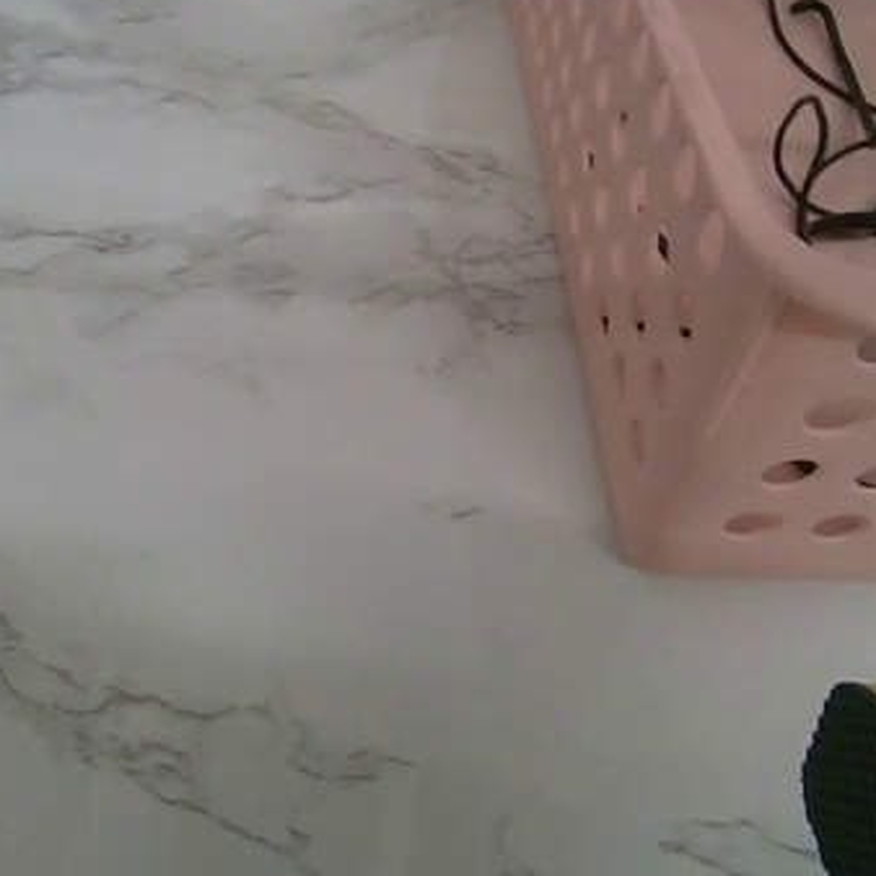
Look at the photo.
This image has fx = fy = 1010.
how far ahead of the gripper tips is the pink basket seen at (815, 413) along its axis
About 5.5 centimeters
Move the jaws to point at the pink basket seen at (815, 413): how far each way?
Right: 6.9 centimeters, up: 0.5 centimeters
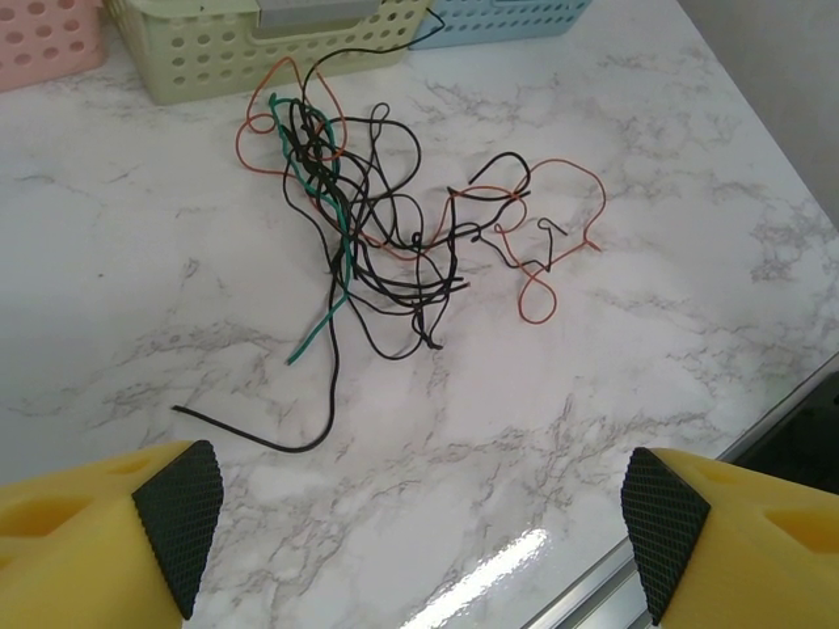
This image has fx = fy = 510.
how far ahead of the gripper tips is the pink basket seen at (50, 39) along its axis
About 25.0 centimeters
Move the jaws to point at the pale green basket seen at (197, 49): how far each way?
Left: 13.4 centimeters, up: 6.3 centimeters
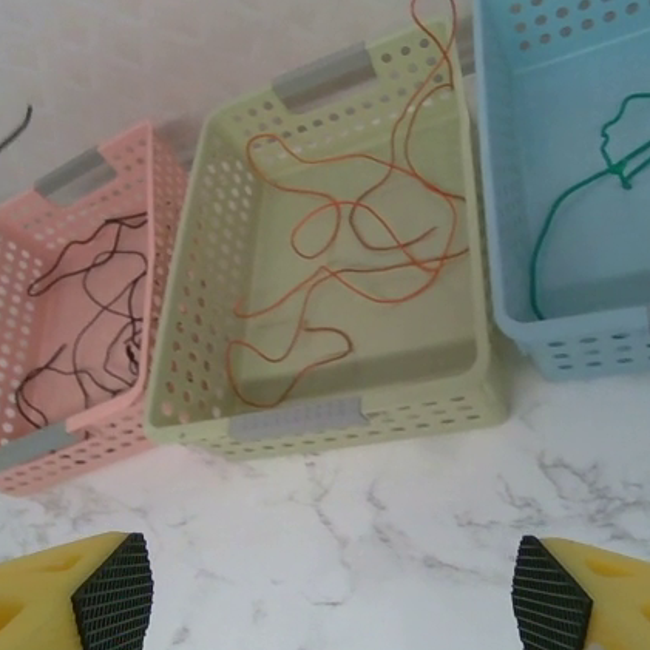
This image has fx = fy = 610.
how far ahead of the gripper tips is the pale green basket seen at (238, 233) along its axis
About 41.6 centimeters
